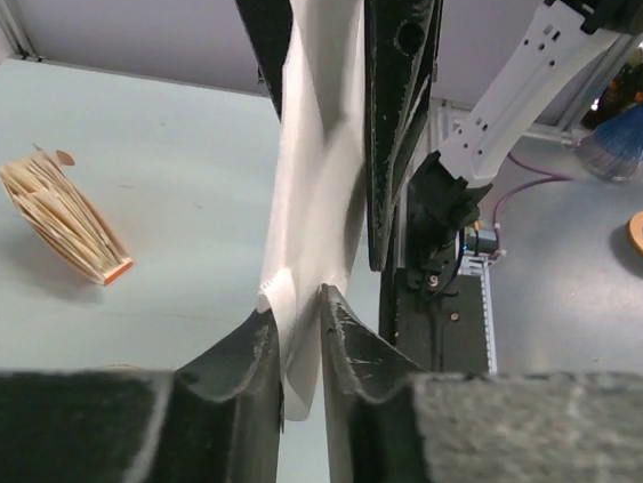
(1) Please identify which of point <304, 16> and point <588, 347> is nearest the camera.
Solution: point <304, 16>
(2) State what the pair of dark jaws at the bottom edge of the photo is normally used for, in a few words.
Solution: gripping and holding objects
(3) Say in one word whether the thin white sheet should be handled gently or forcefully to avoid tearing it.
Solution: gently
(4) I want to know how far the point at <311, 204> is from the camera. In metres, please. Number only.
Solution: 0.142
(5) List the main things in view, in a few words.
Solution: gripper jaws, thin white sheet, tan layered bundle, robot arm, cable
